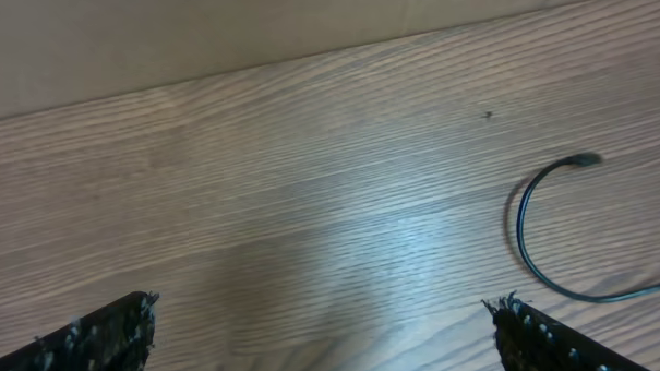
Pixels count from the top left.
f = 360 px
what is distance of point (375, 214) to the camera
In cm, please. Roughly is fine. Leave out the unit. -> 31
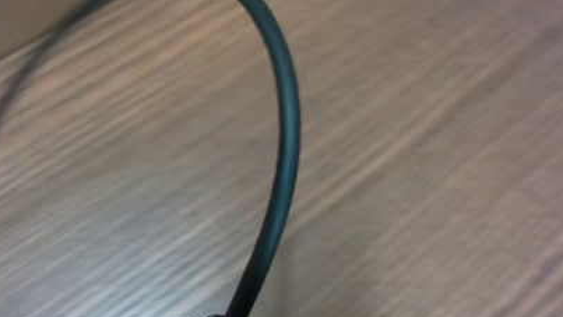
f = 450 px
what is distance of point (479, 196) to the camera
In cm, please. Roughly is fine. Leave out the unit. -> 23
